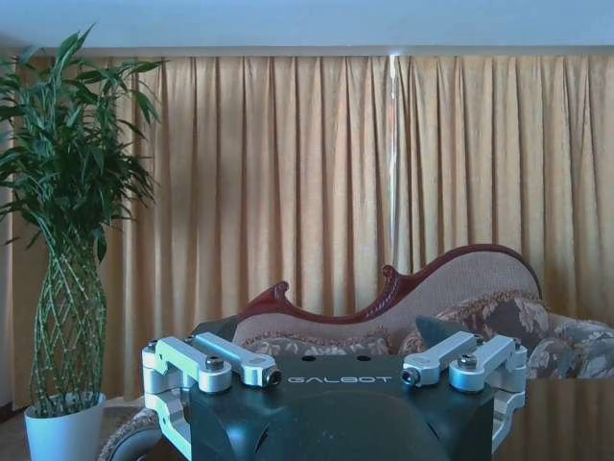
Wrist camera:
### How far back from the lens is the potted plant at 66,239, in feet?
5.9 ft

### Give the depth of the curtain at 317,182 relative to the camera. I need it in feet.
8.3 ft

### How much is the distance from the potted plant at 66,239 to the sofa at 433,306, in feet?
6.0 ft

### Find which of pixel 105,272 and pixel 336,327 lies farther from the camera.
pixel 105,272

### Is the sofa at 433,306 less than 3 ft from the camera? Reply YES or NO.
NO

